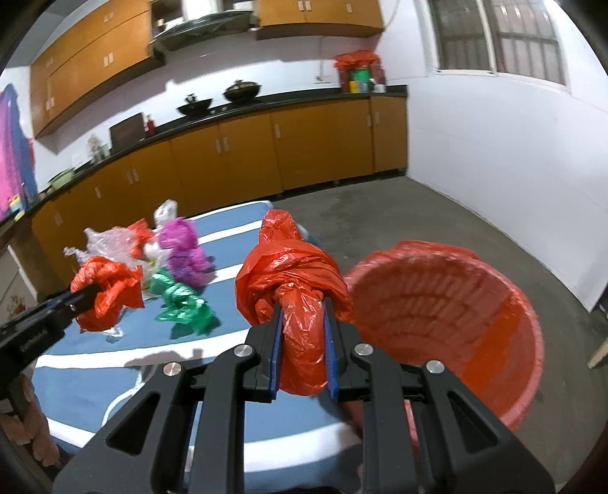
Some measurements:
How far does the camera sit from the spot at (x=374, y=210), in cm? 148.6 centimetres
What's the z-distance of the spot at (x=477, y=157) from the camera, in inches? 43.6 inches
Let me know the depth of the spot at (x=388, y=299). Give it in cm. 33.3 centimetres
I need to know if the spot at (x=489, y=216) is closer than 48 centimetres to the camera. No
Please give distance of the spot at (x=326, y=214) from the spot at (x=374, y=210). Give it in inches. 12.7 inches
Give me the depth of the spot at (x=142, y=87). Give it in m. 1.387 metres
